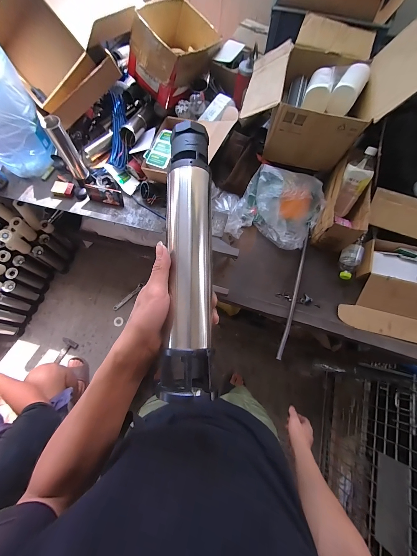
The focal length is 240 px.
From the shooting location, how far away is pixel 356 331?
79.8 cm

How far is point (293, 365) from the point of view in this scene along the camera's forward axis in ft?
4.69

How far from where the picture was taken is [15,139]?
94.3 centimetres

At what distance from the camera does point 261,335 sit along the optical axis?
4.921 ft

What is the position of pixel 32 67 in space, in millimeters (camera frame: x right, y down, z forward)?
(-765, -909, 990)

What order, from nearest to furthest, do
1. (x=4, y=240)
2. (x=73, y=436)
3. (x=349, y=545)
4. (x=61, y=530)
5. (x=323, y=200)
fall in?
1. (x=61, y=530)
2. (x=73, y=436)
3. (x=349, y=545)
4. (x=323, y=200)
5. (x=4, y=240)

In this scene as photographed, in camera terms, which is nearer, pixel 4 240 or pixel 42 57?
pixel 42 57

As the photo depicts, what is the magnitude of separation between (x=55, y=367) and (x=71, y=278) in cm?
77.8

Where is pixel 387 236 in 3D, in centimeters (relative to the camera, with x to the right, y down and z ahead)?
(63.8, -14.7, 89.2)

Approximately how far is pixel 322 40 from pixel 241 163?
0.49 metres

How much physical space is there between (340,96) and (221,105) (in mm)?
421

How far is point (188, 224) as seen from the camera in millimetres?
312

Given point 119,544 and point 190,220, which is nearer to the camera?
point 119,544

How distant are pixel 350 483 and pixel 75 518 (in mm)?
1278

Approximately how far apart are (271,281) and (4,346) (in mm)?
1659

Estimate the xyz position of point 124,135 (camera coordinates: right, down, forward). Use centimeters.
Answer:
(-36.5, -60.8, 100.0)

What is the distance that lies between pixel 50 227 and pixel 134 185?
651 mm

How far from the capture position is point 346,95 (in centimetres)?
77.0

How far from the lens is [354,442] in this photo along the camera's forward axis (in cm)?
106.7

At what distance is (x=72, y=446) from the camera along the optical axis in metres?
0.28

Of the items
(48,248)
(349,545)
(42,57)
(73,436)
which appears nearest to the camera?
(73,436)

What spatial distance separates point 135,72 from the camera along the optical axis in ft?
3.29

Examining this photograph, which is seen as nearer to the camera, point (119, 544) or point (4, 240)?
point (119, 544)
